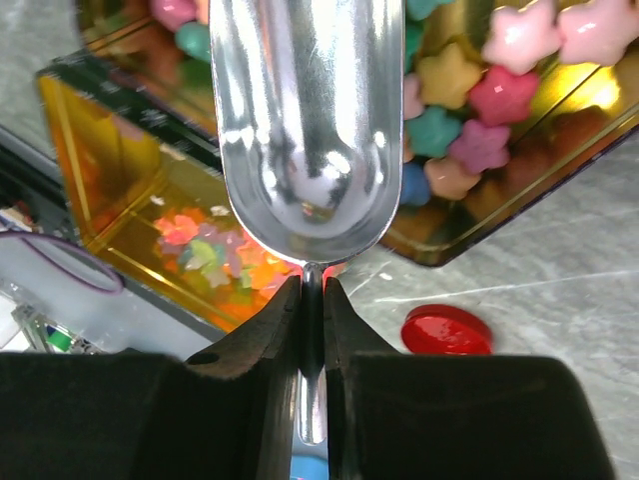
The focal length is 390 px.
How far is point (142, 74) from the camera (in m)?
0.161
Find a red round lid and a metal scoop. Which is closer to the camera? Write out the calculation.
Red round lid: pixel (435, 329), depth ≈ 28.3 cm
Metal scoop: pixel (310, 70), depth ≈ 9.6 cm
Comparison: 9.6 < 28.3
Closer to the camera: metal scoop
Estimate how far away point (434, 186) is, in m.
0.181
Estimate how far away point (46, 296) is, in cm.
63.7
